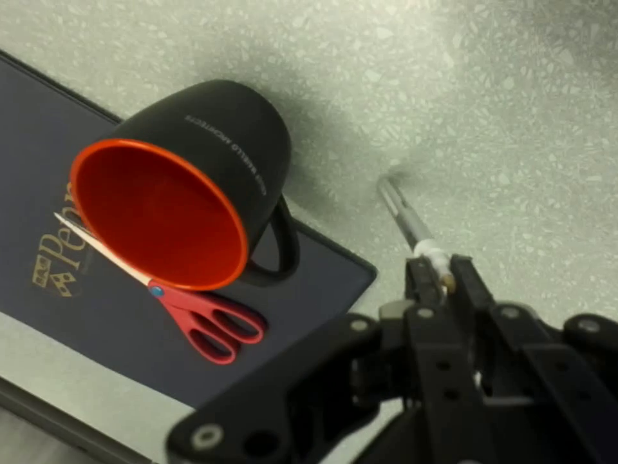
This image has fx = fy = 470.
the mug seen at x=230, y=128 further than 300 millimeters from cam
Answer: no
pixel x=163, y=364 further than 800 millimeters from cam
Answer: no
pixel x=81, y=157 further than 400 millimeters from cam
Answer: no
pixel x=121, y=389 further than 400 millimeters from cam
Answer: yes
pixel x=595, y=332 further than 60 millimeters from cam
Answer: yes
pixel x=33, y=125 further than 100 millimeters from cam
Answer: yes
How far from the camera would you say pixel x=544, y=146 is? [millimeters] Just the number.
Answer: 230
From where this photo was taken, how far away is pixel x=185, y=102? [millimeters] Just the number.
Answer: 232
